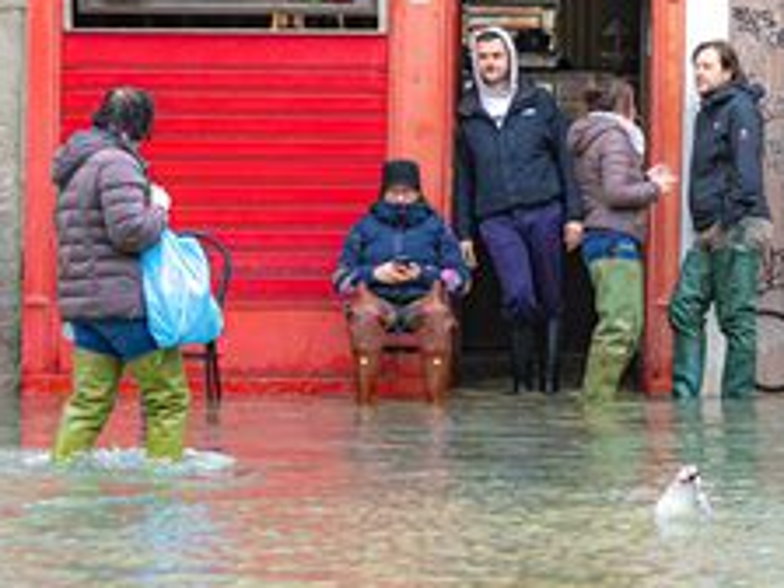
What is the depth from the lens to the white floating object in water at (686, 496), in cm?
1156.2
